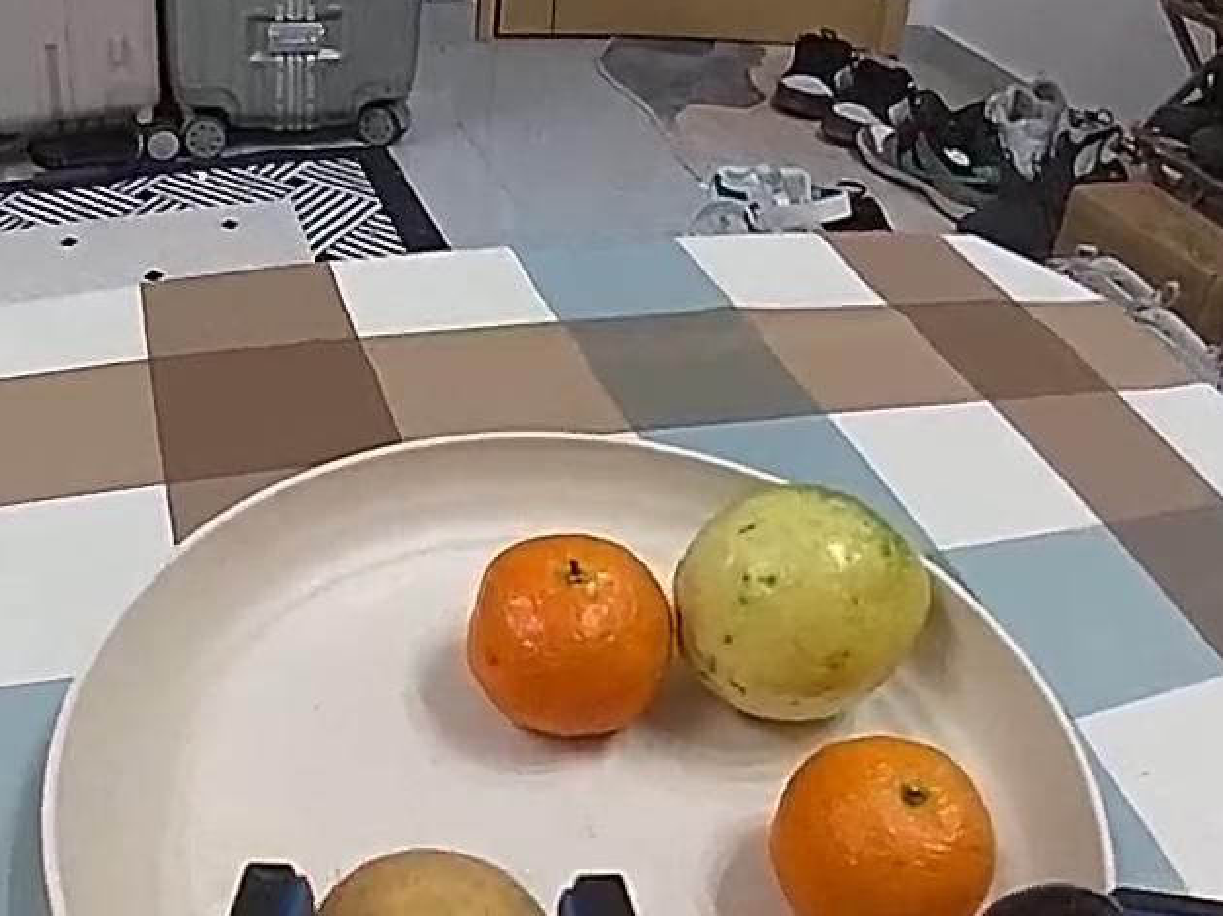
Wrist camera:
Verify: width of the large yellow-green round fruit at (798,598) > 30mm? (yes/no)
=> yes
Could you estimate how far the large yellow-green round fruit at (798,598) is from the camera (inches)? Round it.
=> Depth: 10in.
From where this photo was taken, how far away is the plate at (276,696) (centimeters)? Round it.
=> 27cm, roughly.
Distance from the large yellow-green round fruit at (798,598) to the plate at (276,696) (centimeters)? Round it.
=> Roughly 12cm in a straight line.
